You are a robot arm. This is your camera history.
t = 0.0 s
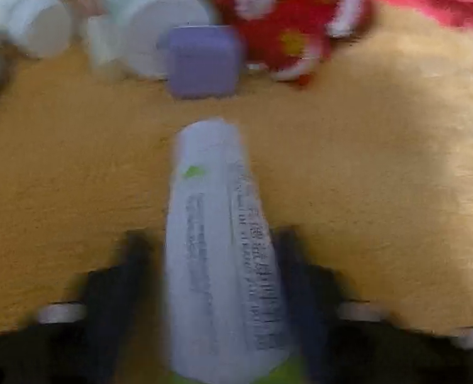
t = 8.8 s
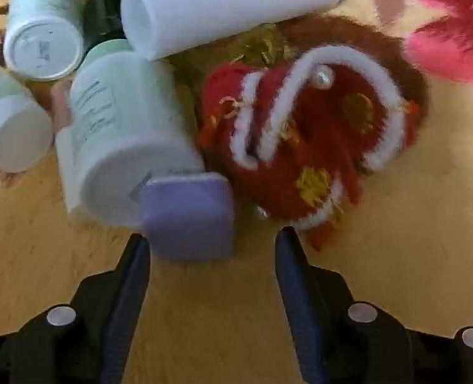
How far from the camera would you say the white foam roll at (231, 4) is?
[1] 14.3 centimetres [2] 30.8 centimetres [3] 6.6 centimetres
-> 1
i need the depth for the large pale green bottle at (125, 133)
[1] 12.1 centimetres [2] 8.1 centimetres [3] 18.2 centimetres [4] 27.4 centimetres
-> 1
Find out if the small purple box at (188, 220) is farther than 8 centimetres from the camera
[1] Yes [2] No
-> 1
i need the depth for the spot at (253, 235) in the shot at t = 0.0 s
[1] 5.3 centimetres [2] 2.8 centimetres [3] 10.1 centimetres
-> 3
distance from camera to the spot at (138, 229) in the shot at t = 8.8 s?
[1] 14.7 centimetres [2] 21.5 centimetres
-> 1
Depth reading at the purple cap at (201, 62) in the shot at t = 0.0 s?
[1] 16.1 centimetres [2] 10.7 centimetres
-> 1
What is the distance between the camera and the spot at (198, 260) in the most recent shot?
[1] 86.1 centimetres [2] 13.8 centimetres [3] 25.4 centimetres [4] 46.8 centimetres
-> 2
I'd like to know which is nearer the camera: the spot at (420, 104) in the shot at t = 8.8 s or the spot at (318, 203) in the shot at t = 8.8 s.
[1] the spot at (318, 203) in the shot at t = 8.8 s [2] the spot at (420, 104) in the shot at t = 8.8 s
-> 1
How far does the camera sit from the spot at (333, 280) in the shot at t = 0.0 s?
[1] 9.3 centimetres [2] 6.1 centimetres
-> 1
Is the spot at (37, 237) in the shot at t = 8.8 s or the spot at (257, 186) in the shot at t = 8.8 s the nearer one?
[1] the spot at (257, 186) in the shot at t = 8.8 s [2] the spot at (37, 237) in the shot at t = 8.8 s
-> 1
